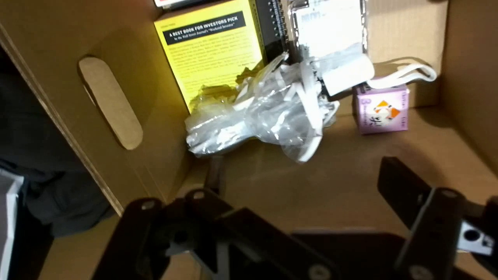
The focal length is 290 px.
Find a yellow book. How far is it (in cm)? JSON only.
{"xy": [210, 33], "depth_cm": 40.0}
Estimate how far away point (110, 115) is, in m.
0.300
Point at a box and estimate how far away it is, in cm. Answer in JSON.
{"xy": [54, 31], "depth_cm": 25.4}
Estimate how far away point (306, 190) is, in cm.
35.9
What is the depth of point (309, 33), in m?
0.395
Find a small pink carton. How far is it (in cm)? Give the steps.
Position in the image: (383, 103)
Opposite edges: (357, 108), (407, 109)
Apparent size = √((407 − 357)² + (109 − 108)²) = 50 px
Actual size ≈ 6.5 cm
Depth = focal length × actual size / apparent size = 290 × 6.5 / 50 = 37.7 cm
